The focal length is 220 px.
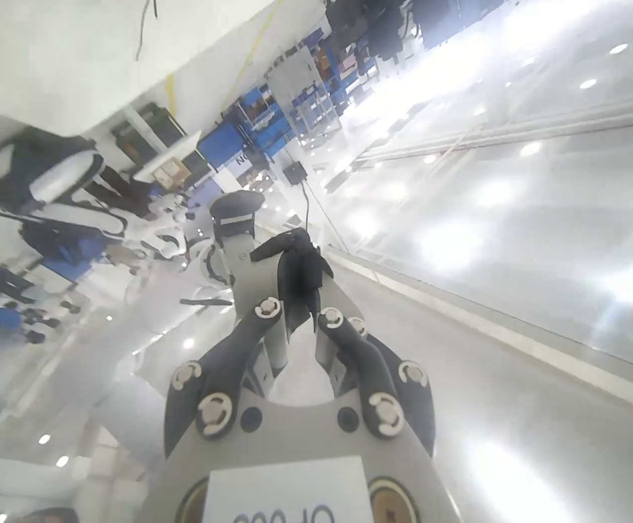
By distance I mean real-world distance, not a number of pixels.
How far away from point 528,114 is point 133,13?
841.2 cm

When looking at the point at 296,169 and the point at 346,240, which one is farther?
the point at 346,240

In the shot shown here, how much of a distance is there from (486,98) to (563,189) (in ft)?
9.925

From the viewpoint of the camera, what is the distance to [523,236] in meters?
4.734

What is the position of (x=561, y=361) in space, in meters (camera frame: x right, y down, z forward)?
(3.531, 1.454, 3.456)

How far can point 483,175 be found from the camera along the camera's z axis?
590.9 centimetres

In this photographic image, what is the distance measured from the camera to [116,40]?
0.836 feet

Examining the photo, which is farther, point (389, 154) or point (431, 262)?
point (389, 154)

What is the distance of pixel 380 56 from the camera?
3047 millimetres

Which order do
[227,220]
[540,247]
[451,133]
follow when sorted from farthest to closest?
[451,133] → [540,247] → [227,220]

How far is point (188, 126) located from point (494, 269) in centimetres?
653.2

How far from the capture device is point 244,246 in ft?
0.869

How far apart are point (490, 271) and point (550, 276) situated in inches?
33.00

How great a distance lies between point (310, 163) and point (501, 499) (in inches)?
298.71

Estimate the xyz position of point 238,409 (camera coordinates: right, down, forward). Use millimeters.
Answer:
(-22, 42, 62)

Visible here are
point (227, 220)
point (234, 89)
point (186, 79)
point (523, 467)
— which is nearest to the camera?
point (227, 220)

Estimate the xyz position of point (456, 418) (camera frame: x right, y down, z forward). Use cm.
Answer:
(212.4, 240.1, 356.2)

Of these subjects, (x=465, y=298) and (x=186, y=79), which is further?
(x=465, y=298)

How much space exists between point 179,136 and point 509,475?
5561 millimetres

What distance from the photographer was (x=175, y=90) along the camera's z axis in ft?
7.893

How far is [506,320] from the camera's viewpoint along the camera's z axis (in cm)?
407.2

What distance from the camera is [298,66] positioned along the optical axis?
4.465 metres

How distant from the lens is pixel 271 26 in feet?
9.067
